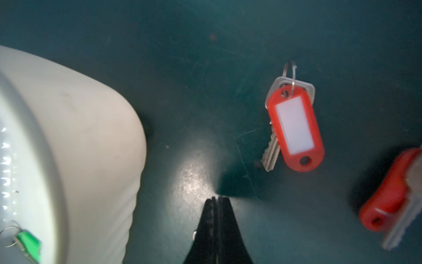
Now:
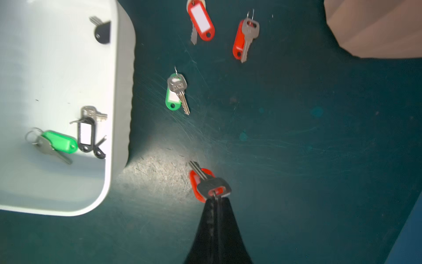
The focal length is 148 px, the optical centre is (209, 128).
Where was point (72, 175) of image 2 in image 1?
out of view
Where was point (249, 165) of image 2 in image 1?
out of view
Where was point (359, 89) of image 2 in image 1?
out of view
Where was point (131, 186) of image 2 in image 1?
out of view
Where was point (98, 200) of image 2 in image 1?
out of view
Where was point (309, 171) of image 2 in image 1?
out of view
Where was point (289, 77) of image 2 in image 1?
out of view
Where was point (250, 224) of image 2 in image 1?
out of view
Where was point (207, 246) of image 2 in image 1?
on the gripper
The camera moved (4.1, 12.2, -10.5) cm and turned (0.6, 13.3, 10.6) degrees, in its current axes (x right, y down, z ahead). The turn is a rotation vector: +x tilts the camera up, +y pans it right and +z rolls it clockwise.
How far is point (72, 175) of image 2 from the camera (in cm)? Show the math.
Match in image 1: out of view, so can't triangulate
Depth ≈ 21.4 cm
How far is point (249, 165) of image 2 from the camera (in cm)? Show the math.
Match in image 1: out of view, so can't triangulate
Depth ≈ 23.5 cm
